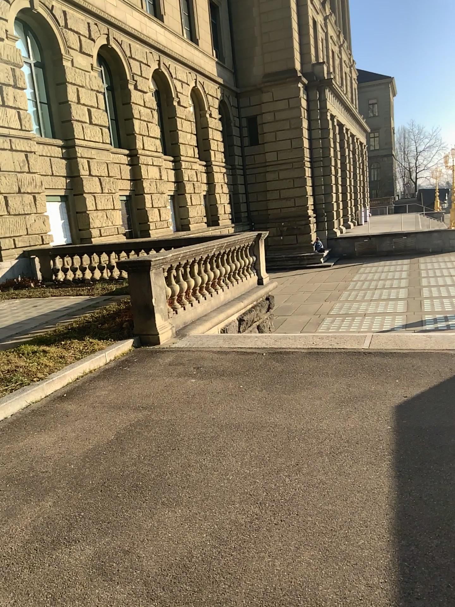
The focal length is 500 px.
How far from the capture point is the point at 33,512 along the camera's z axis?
2717 millimetres

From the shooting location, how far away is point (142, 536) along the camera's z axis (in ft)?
7.99

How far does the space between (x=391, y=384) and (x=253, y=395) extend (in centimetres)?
113

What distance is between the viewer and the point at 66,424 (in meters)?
3.96

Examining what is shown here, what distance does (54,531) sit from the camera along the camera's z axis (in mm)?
2535

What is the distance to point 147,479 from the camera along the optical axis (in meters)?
2.98

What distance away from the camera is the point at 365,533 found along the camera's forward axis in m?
2.31

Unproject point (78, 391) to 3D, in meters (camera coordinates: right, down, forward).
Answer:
(-1.45, 0.92, 4.93)

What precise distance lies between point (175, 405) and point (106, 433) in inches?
26.0

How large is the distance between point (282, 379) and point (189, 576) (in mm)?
2526

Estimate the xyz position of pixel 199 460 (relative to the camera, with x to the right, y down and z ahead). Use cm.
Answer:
(-17, 103, 317)

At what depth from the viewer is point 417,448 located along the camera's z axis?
304 cm

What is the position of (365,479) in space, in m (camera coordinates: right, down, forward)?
(0.76, 1.00, 2.76)

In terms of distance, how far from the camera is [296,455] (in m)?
3.12

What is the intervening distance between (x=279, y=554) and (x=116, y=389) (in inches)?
115

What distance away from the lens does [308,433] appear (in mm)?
3400

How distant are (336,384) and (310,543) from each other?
2091 millimetres
